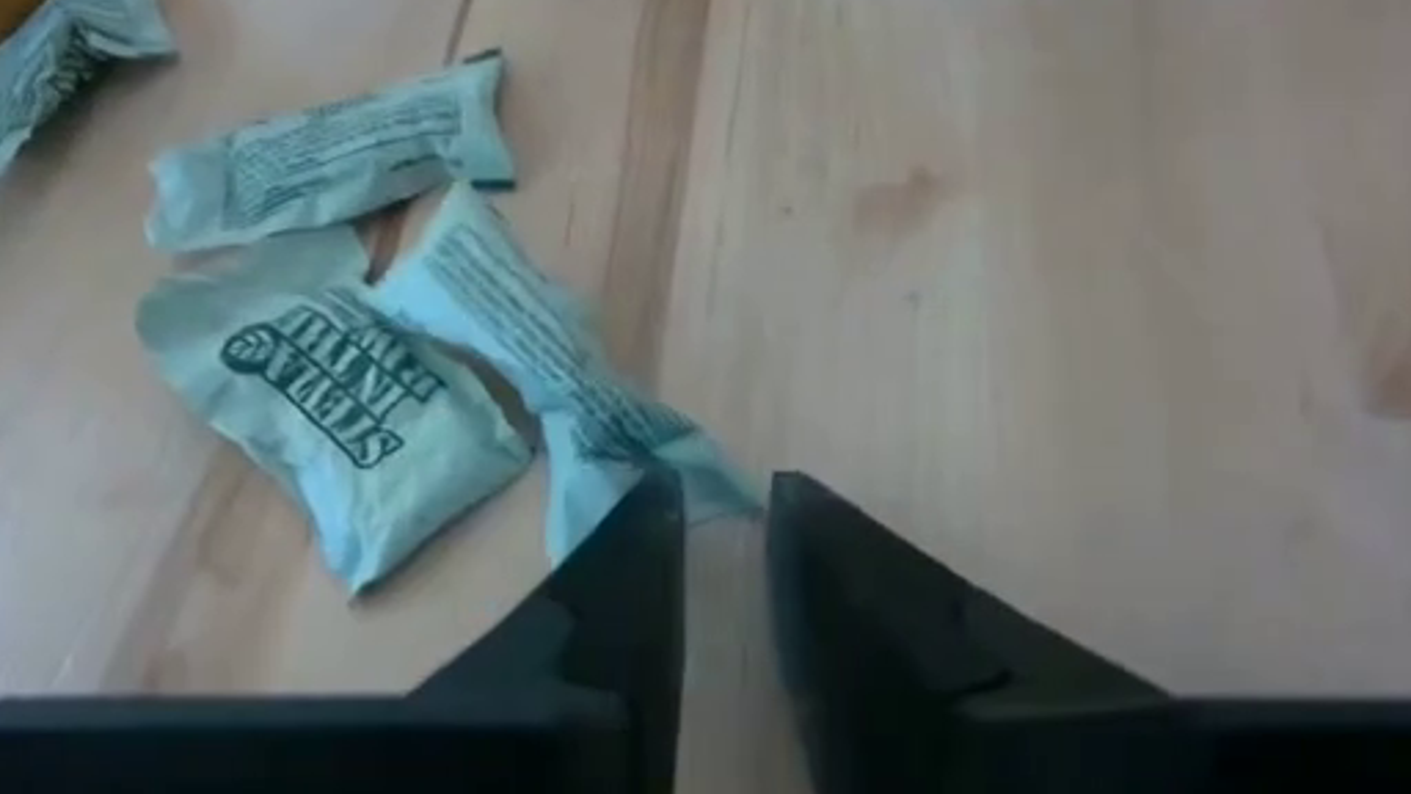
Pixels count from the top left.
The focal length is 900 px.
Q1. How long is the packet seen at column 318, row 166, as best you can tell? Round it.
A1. 5 cm

